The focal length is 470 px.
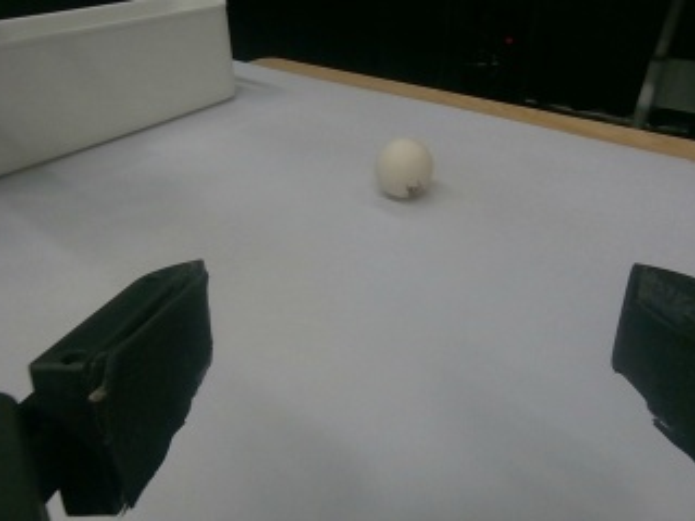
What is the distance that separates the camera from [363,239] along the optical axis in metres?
0.29

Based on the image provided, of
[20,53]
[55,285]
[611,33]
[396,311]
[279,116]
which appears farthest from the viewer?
[611,33]

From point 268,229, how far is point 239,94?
28.4 centimetres

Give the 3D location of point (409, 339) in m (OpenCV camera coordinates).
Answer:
(0.029, 0.037, 0.222)

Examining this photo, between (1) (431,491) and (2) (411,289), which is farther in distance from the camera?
(2) (411,289)

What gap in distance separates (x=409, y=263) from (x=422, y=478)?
0.13m

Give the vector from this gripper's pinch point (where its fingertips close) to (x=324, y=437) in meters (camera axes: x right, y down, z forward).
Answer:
(-0.022, 0.063, 0.073)

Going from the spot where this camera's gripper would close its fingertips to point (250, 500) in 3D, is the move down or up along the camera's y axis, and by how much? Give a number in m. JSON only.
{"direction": "down", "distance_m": 0.078}

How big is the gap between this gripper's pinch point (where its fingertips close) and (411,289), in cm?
14.0

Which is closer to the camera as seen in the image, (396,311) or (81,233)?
(396,311)

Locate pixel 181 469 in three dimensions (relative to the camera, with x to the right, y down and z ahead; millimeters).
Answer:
(-62, 78, 178)

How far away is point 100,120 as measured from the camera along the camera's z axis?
41.4 centimetres

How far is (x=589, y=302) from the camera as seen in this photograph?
234 millimetres

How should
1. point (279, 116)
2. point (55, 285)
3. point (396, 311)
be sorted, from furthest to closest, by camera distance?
point (279, 116), point (55, 285), point (396, 311)

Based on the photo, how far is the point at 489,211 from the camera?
0.31 metres

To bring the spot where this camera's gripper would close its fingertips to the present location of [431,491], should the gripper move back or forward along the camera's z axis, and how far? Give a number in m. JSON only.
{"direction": "forward", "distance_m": 0.053}

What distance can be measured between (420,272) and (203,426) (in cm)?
13.5

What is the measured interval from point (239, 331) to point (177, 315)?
0.526ft

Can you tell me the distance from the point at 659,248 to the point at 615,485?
161 millimetres

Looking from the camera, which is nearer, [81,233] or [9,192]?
[81,233]

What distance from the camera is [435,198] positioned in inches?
12.84

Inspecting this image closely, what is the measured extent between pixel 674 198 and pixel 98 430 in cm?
36.1

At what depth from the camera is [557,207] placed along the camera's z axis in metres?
0.31

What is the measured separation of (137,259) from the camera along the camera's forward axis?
0.29 m

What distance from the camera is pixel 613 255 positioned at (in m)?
0.26

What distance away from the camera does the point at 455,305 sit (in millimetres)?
239

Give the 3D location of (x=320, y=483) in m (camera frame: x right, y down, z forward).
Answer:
(-0.010, 0.080, 0.170)
